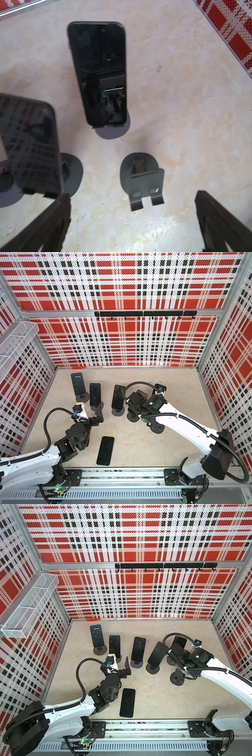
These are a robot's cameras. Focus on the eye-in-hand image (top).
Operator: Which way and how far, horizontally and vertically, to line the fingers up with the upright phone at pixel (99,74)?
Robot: Move the gripper 4.7 cm to the left and 5.5 cm up.
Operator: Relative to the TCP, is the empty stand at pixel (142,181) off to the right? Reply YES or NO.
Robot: YES
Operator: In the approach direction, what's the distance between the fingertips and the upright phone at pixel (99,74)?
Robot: About 14.9 cm.
